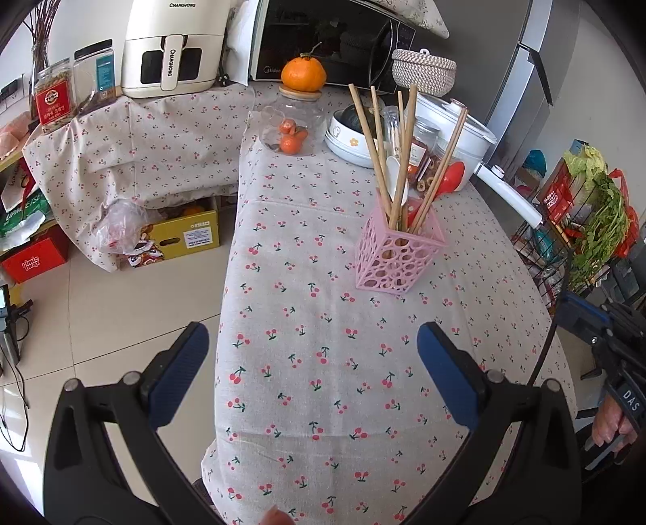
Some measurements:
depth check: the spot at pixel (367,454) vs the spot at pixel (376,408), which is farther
the spot at pixel (376,408)
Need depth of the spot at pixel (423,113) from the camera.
around 41.2 cm
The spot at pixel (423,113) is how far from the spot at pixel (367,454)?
around 55.9 cm
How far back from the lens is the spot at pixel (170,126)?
around 41.0 cm
